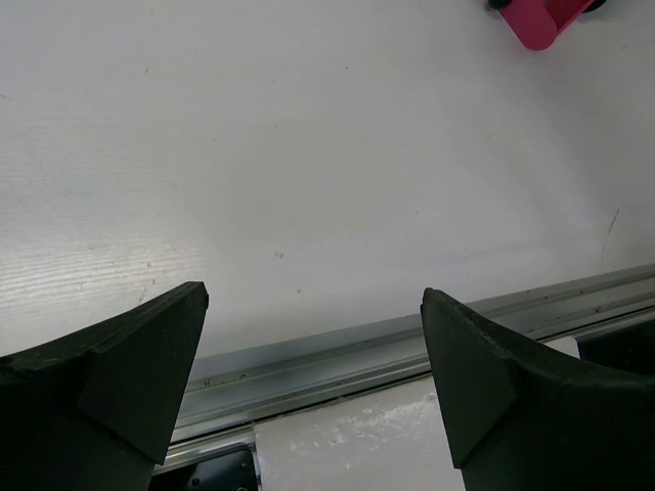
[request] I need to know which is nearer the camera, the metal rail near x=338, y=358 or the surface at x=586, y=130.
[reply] The metal rail near x=338, y=358
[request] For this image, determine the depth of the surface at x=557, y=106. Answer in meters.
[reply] 0.539 meters
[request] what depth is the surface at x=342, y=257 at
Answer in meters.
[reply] 0.410 meters
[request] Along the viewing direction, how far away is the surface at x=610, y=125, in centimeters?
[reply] 57.1 centimeters
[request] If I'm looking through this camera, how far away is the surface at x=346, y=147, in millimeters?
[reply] 426 millimeters
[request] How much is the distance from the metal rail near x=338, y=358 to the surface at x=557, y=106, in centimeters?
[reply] 44.7 centimeters
